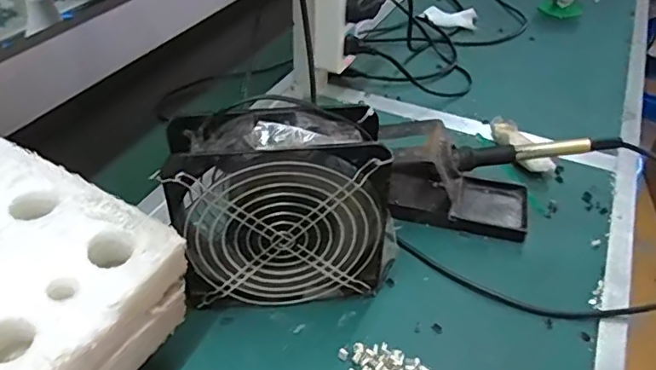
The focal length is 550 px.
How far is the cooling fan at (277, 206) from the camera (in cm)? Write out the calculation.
Edges: (160, 181), (389, 181)
Physical size: about 16.8 cm
Apparent size = 389 - 160 = 229 px
Distance from the camera = focal length * physical size / apparent size = 550 * 16.8 / 229 = 40.3 cm
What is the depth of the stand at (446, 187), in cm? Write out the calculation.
Edges: (380, 127), (523, 240)
Physical size: about 16.8 cm
Apparent size = sqrt((523 - 380)^2 + (240 - 127)^2) = 182 px
Distance from the camera = focal length * physical size / apparent size = 550 * 16.8 / 182 = 50.8 cm
